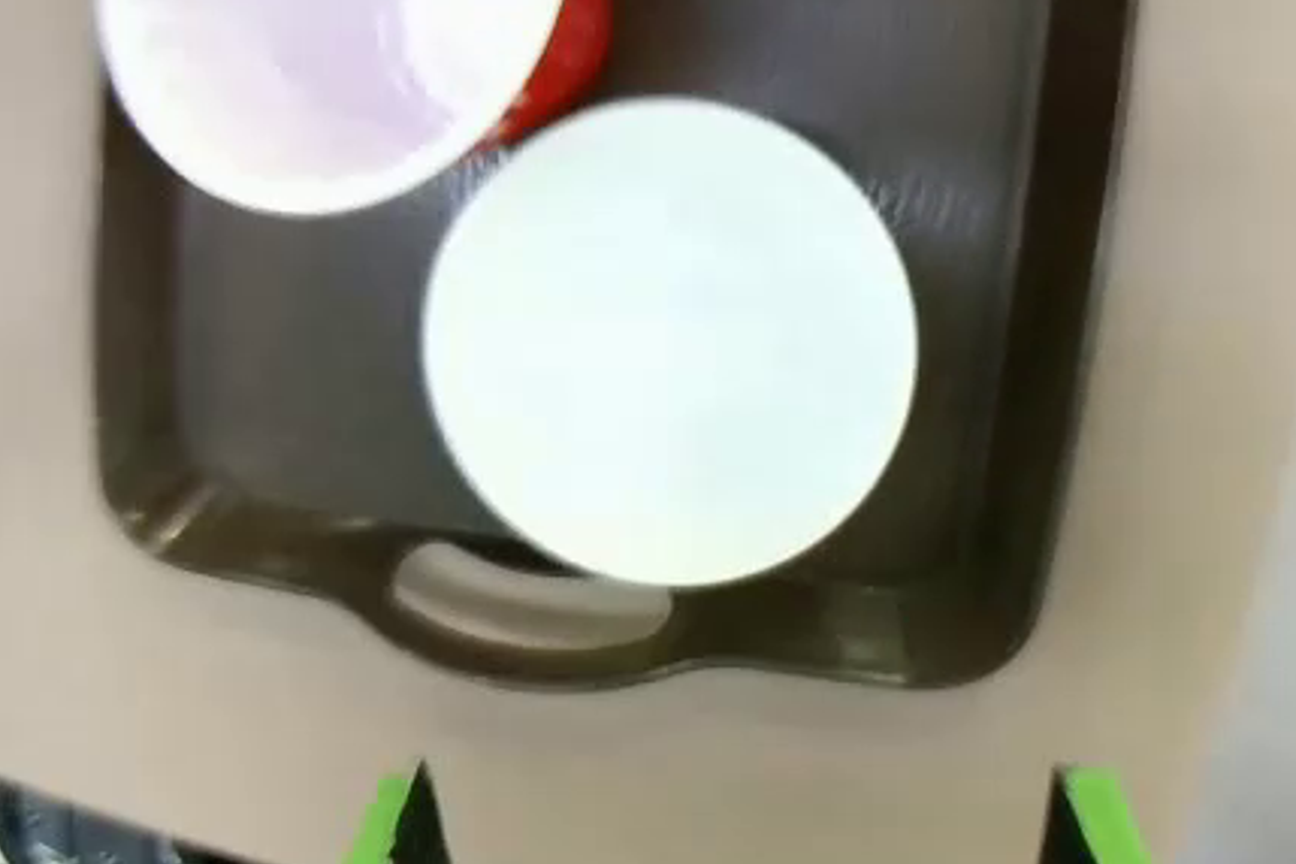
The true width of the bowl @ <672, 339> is 115 mm.
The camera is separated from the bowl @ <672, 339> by 252 mm.
